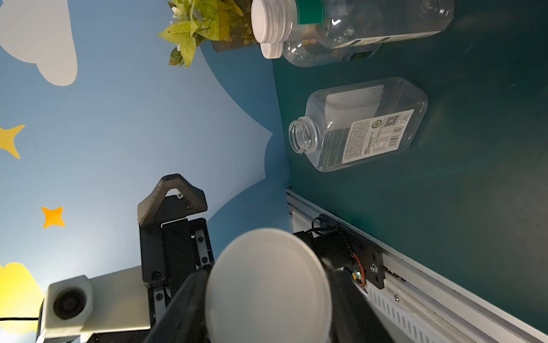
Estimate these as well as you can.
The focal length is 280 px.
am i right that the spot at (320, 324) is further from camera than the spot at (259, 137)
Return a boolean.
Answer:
False
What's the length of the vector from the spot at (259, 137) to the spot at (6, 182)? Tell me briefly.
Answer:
About 25.8 inches, straight-line.
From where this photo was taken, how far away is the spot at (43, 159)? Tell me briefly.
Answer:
Depth: 26.4 inches.
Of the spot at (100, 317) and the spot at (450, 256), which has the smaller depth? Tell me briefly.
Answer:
It's the spot at (100, 317).
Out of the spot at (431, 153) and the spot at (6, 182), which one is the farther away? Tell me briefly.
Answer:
The spot at (6, 182), by depth.
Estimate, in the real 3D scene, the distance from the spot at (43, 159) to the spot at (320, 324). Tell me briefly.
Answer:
Looks like 33.0 inches.
